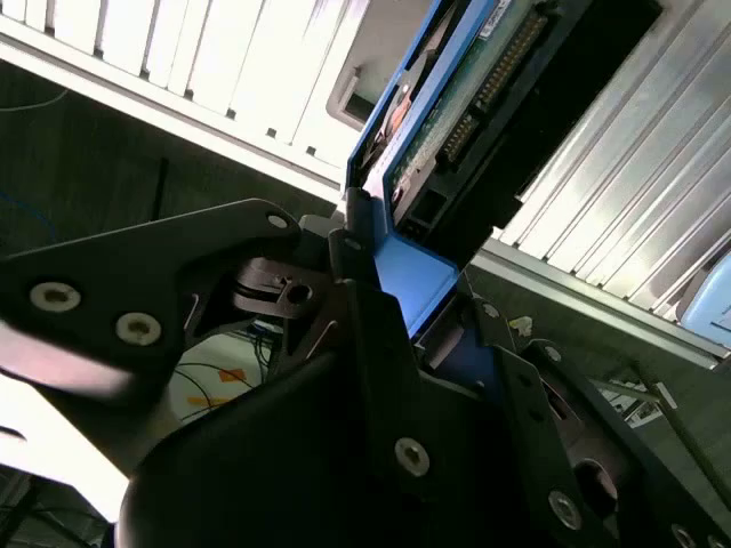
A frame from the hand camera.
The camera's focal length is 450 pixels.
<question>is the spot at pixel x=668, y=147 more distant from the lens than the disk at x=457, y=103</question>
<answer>yes</answer>
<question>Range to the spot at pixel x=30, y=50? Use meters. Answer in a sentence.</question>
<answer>It's 0.388 m away.</answer>
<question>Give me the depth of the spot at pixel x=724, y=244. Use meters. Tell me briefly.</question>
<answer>Roughly 0.474 m from the viewpoint.</answer>
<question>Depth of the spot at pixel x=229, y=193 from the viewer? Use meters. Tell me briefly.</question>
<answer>Roughly 1.260 m.</answer>
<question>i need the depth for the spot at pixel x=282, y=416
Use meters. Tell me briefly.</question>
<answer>About 0.070 m from the camera.</answer>
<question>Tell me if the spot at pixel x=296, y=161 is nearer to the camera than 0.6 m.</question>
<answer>yes</answer>
